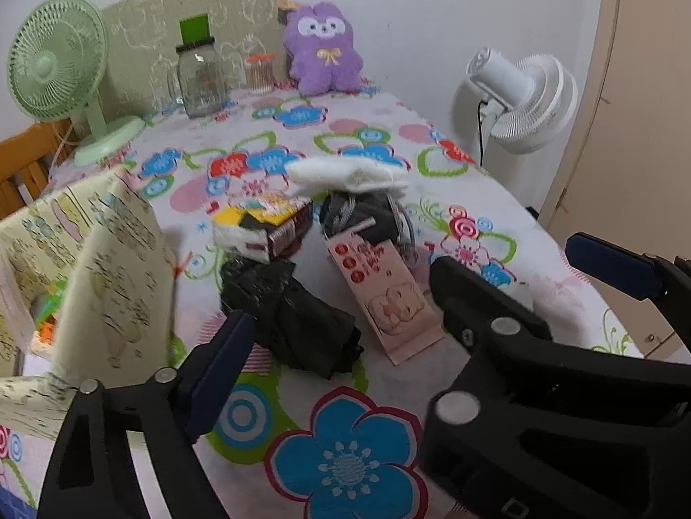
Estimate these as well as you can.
Give me the width of the pink printed pack, please.
1) 0.7in
2) 3.2in
3) 6.7in
4) 1.5in
4) 1.5in
Do you think the folded white cloth located at (347, 178) or the crumpled black cloth located at (293, 316) is closer to the camera?
1) the crumpled black cloth
2) the folded white cloth
1) the crumpled black cloth
Kindly provide the distance between the purple plush located at (325, 51) and the yellow patterned fabric bin located at (102, 262).
1) 19.9in
2) 42.8in
1) 19.9in
Hey, which is nearer the camera, the small box or the purple plush?
1) the purple plush
2) the small box
2) the small box
Camera-wise, the yellow patterned fabric bin or the pink printed pack, which is closer?
1) the pink printed pack
2) the yellow patterned fabric bin
2) the yellow patterned fabric bin
